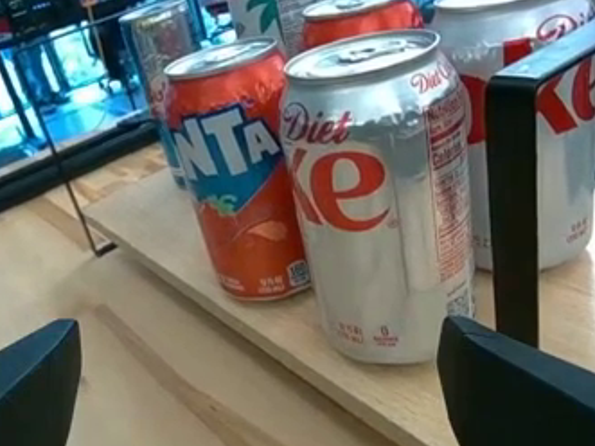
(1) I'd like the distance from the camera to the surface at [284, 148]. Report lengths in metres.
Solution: ~0.222 metres.
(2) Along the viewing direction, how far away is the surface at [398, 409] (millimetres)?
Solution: ~238 millimetres.
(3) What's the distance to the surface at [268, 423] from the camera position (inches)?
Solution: ~11.8 inches.
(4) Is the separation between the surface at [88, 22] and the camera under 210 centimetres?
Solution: No.
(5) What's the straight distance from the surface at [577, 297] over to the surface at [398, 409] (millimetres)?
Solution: ~102 millimetres.
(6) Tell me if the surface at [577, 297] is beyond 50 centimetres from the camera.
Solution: No.
